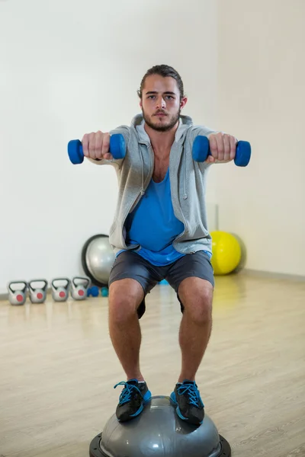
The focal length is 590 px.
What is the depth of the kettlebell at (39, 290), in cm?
492.4
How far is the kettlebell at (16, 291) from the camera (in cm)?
481.6
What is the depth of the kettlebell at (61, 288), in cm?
497.3
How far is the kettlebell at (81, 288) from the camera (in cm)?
502.3
